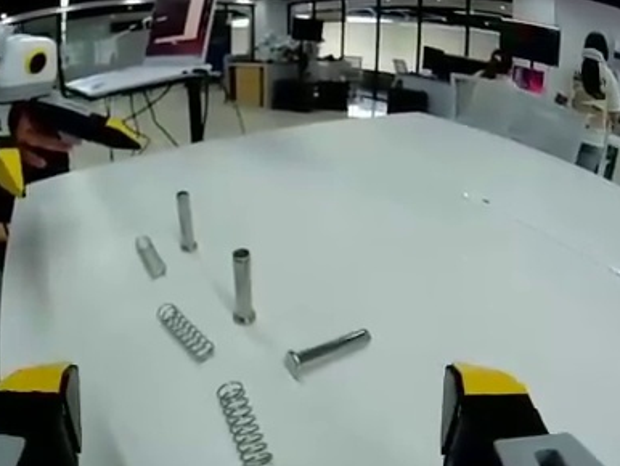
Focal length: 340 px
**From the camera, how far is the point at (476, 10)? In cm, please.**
435.2 centimetres

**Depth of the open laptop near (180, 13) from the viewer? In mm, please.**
636 millimetres

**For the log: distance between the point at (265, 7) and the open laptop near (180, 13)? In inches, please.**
233.9 inches

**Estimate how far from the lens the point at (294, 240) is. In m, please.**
0.347 metres

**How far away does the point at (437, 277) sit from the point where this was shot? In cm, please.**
30.4 centimetres

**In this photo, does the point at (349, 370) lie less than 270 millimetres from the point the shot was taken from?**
Yes

